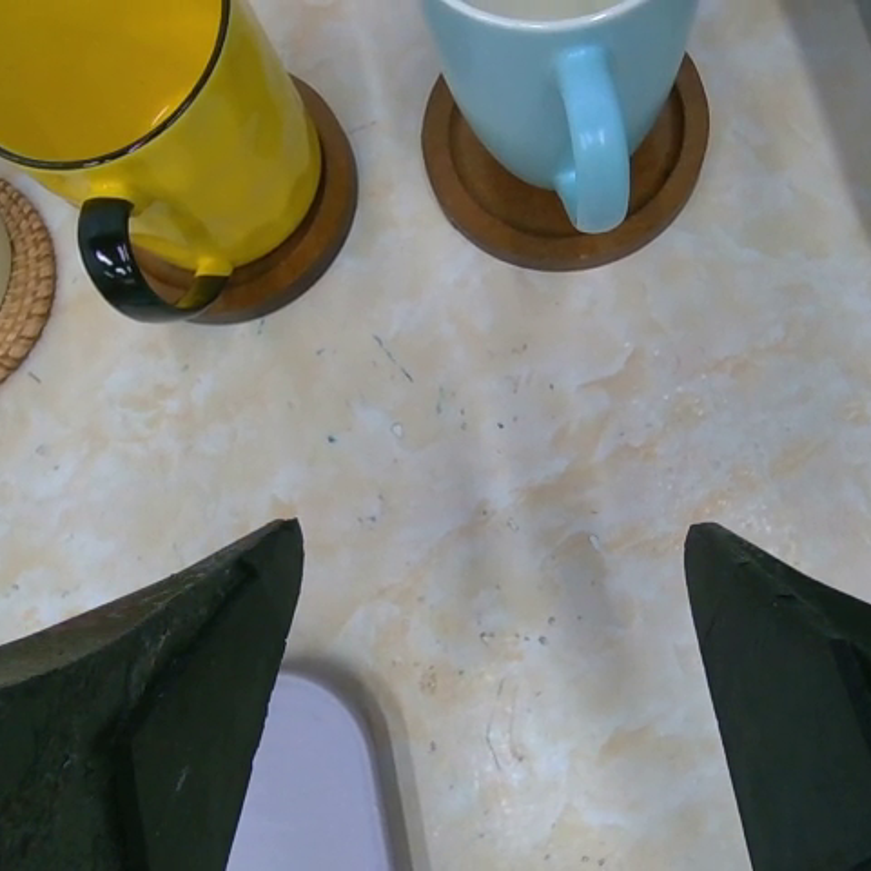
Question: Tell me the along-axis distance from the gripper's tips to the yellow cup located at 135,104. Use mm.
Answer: Around 186 mm

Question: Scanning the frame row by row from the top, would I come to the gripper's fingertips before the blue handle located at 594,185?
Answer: No

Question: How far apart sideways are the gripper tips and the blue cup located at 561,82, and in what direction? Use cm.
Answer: 1.6 cm to the right

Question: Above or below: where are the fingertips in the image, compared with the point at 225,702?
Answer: Above

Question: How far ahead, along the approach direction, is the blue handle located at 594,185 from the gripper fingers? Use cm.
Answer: Around 7.8 cm

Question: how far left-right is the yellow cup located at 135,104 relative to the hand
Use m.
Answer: 0.137 m to the left

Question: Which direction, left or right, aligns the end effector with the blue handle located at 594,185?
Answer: Right

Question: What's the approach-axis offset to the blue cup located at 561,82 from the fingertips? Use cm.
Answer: Around 9.9 cm

